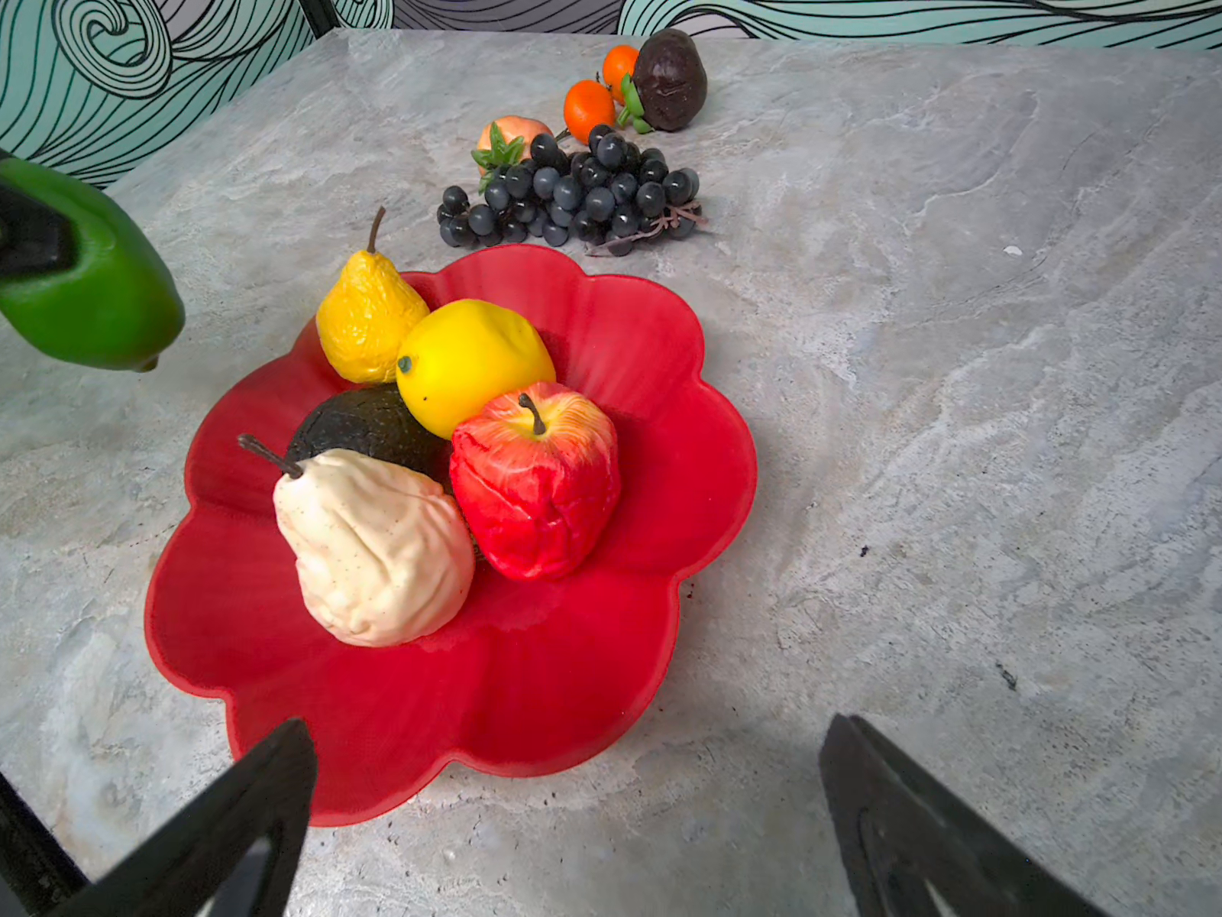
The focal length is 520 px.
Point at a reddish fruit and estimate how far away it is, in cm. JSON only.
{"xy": [533, 463], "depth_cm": 18.2}
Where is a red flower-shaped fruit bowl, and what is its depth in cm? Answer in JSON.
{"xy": [533, 679], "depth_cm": 19.4}
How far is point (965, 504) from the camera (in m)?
0.224
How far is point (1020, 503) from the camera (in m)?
0.221
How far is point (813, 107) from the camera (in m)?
0.411
